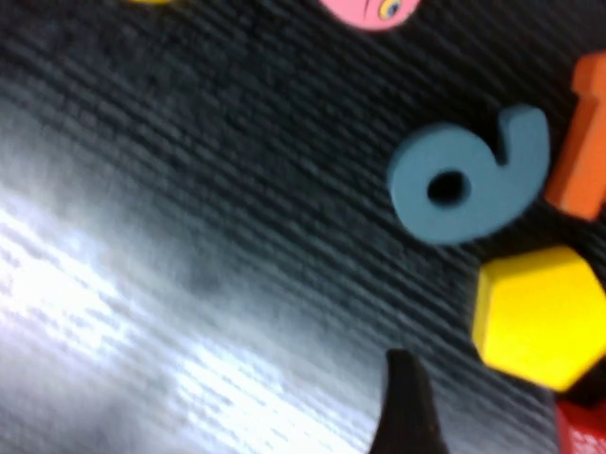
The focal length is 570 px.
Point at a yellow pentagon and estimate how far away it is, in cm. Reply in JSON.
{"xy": [540, 321], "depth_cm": 14.8}
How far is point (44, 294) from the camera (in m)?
0.167
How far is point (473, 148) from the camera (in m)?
0.136
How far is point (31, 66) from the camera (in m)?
0.146
